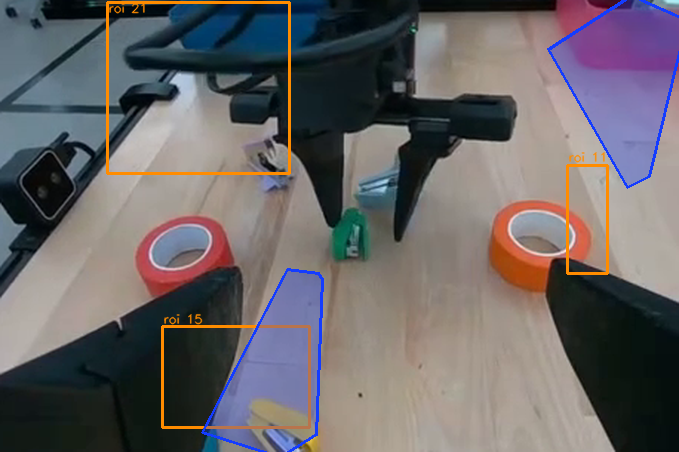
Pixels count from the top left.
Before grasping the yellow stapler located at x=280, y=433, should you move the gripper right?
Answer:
no
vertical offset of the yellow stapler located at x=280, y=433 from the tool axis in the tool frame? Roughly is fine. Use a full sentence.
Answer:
For the arm to point straight at the yellow stapler located at x=280, y=433, its up/down shift in the gripper's own frame is 0.14 m down.
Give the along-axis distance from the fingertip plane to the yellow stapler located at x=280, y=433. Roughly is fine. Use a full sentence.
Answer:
Along the tool axis, the yellow stapler located at x=280, y=433 sits beyond the tool tip by 0.08 m.
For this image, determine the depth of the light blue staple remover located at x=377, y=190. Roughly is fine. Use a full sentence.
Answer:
The depth of the light blue staple remover located at x=377, y=190 is 0.36 m.
